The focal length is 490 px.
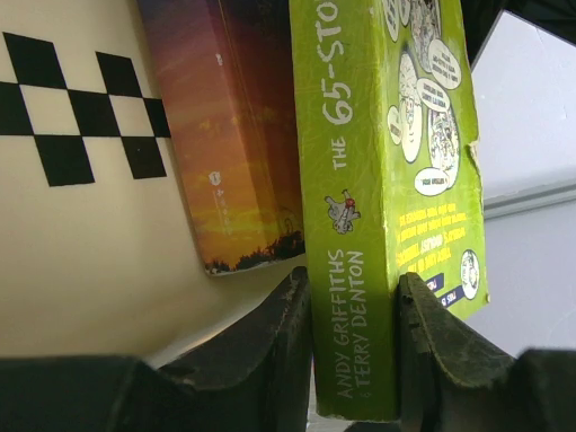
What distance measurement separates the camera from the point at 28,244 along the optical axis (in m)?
0.112

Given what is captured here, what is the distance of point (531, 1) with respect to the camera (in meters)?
0.229

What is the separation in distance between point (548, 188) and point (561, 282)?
0.146 metres

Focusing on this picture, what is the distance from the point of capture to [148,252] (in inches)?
5.40

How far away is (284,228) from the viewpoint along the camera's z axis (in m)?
0.150

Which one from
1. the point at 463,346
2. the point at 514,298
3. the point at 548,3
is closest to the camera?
the point at 463,346

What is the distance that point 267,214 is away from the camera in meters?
0.146

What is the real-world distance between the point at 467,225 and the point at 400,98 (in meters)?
0.087

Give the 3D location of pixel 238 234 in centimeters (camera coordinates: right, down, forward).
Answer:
(-1.4, 0.5, 14.7)

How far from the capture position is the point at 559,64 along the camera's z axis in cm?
48.0

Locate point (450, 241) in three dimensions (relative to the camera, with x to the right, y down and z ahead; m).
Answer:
(0.064, 0.010, 0.185)

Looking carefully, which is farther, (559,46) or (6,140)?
(559,46)

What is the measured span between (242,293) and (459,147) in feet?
0.357

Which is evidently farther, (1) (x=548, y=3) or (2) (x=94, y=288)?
(1) (x=548, y=3)

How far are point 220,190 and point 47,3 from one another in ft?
0.205

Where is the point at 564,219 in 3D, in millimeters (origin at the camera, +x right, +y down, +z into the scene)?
(425, 5, 697)

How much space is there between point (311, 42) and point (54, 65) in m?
0.063

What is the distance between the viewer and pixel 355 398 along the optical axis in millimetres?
122

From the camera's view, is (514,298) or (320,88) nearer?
(320,88)

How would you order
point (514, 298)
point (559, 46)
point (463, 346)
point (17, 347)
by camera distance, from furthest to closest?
point (514, 298), point (559, 46), point (17, 347), point (463, 346)

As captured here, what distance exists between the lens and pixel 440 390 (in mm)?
62

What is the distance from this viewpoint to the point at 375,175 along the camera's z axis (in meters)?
0.117

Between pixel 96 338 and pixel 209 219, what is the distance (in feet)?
0.153
